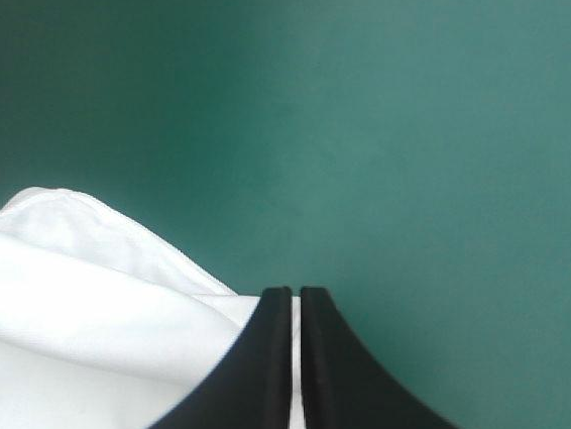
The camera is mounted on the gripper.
In this image, which is closer: the point at 104,330 or the point at 203,388?
It looks like the point at 203,388 is nearer.
In this picture, how far from the camera is the point at 259,157 in cm? A rough figure will do.
Around 30 centimetres.
What depth would a depth sensor at the camera report for the point at 22,231 in cm? A rough figure will do.
Looks like 30 centimetres.
If you measured straight from the point at 203,388 to the point at 523,193 with a ruler, what would you get in cm? A rough figure will do.
That's roughly 24 centimetres.
Say the depth of the point at 85,290. I need it in cm. A rough figure will do.
Approximately 29 centimetres.
Give the depth of the point at 523,193 relative to the camera. I need it in cm. A rough figure will do.
27 centimetres or so.
How far from the camera would you say the point at 40,423 is in cm? A rough figure will do.
Depth: 27 centimetres.
